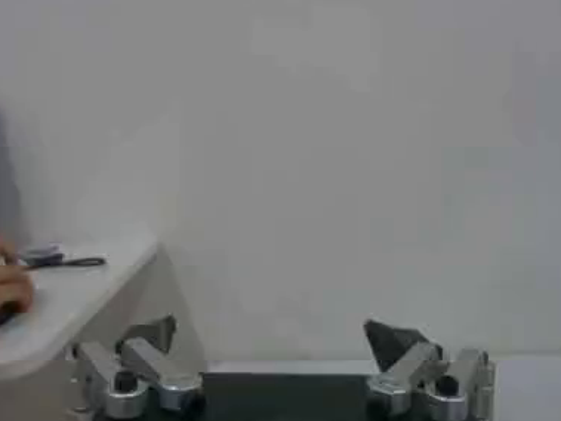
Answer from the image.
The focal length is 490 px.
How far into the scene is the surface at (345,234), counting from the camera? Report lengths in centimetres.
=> 71.4
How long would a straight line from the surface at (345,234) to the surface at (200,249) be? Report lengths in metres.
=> 0.220
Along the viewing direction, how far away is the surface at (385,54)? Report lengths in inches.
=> 25.5
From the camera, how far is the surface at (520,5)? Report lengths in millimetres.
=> 617
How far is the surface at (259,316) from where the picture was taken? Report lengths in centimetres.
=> 76.1
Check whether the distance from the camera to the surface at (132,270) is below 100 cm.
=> Yes
